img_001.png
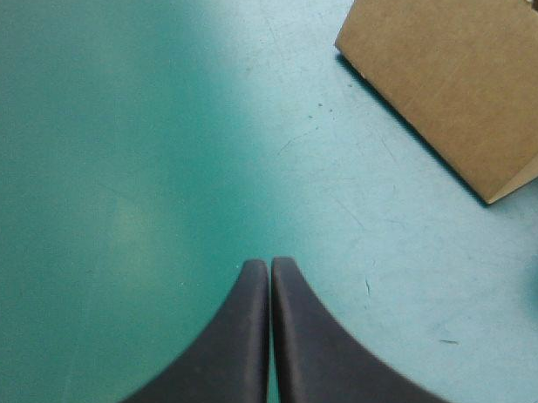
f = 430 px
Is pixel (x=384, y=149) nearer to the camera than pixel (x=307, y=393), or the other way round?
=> Pixel (x=307, y=393) is closest.
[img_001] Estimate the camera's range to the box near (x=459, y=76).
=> 26.1 cm or so.
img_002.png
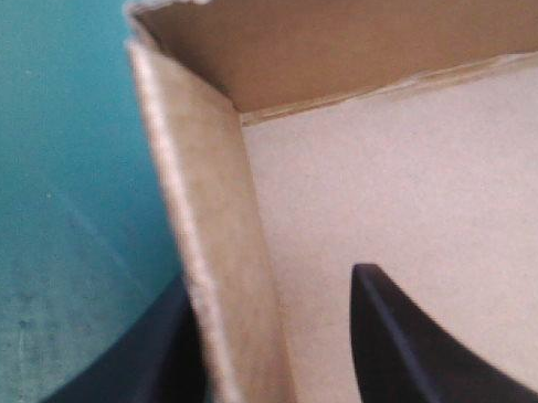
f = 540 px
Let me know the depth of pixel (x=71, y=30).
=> The camera is 17.6 cm from pixel (x=71, y=30).
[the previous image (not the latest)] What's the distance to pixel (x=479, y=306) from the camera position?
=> 25.4 cm, roughly.
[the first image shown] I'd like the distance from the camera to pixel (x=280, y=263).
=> I'd estimate 11.4 cm.
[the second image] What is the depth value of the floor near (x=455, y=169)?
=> About 17.3 cm from the camera.
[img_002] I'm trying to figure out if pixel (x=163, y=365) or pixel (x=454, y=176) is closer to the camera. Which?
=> Pixel (x=163, y=365) is nearer.
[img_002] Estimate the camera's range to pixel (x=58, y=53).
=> The depth is 17.7 cm.
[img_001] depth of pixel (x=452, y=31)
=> 25.4 cm, roughly.
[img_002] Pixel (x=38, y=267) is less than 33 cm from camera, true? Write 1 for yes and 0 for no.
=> 1
